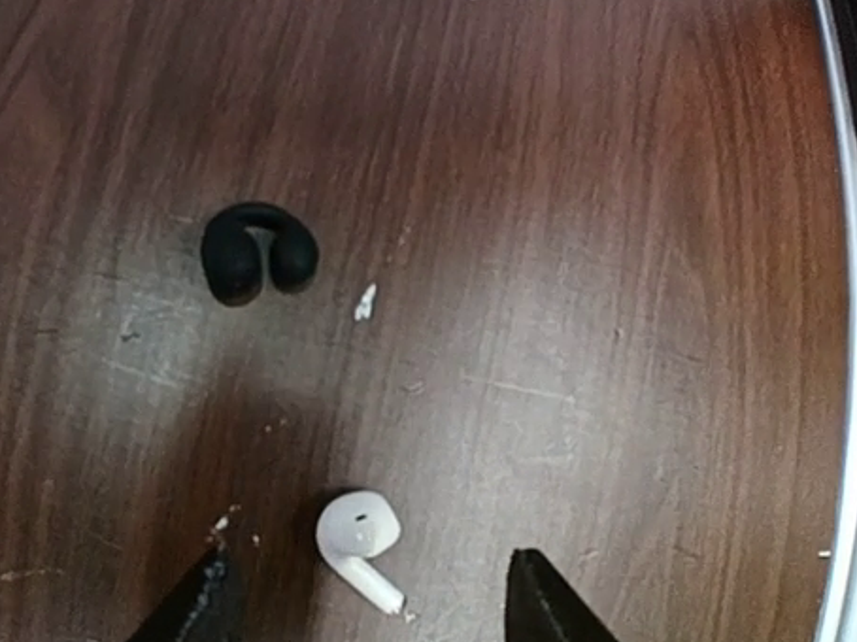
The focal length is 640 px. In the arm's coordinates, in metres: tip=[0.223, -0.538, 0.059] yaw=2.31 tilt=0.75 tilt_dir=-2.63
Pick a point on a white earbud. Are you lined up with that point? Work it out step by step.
White earbud: pixel (357, 525)
Spot straight below the gripper: (338, 547)
Error right in the image ≈ 0.005 m
Error up in the image ≈ 0.005 m
Image right, in the arm's axes = (cos(yaw), sin(yaw)) = (cos(2.31), sin(2.31)) = (-0.674, 0.739)
Image up, in the arm's axes = (-sin(yaw), cos(yaw)) = (-0.739, -0.674)
Move = error right · image right + error up · image up = 0.005 · (-0.674, 0.739) + 0.005 · (-0.739, -0.674) = (-0.007, 0.000) m
New position = tip + move = (0.223, -0.538) + (-0.007, 0.000) = (0.216, -0.538) m
Distance to move = √((-0.007)² + 0.000²) = 0.007 m
Lined up (within 0.02 m)? 0.007 < 0.02, so yes
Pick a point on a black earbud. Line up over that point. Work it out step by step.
Black earbud: pixel (231, 261)
Spot straight below the gripper: (338, 547)
Error right in the image ≈ -0.025 m
Error up in the image ≈ 0.062 m
Image right, in the arm's axes = (cos(yaw), sin(yaw)) = (cos(2.31), sin(2.31)) = (-0.674, 0.739)
Image up, in the arm's axes = (-sin(yaw), cos(yaw)) = (-0.739, -0.674)
Move = error right · image right + error up · image up = -0.025 · (-0.674, 0.739) + 0.062 · (-0.739, -0.674) = (-0.029, -0.060) m
New position = tip + move = (0.223, -0.538) + (-0.029, -0.060) = (0.194, -0.598) m
Distance to move = √((-0.029)² + (-0.060)²) = 0.067 m
Lined up before moving (within 0.02 m)? 0.067 ≥ 0.02, so no
